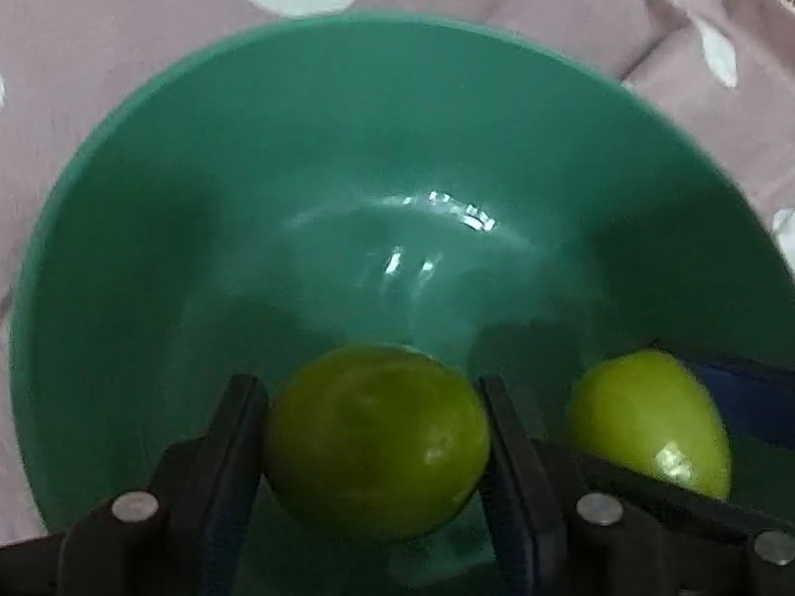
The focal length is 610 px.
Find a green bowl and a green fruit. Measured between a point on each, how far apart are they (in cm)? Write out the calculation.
Green bowl: at (380, 178), depth ≈ 22.0 cm
Green fruit: at (374, 435), depth ≈ 8.6 cm
Difference in the image plane ≈ 5.2 cm
Depth difference = 22.0 − 8.6 = 13.4 cm
Straight-line distance = √(difference in the image plane² + depth difference²) = √(5.2² + 13.4²) = 14.4 cm
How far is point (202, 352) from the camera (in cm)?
18.0
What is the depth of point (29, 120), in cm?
23.1
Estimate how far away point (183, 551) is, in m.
0.069
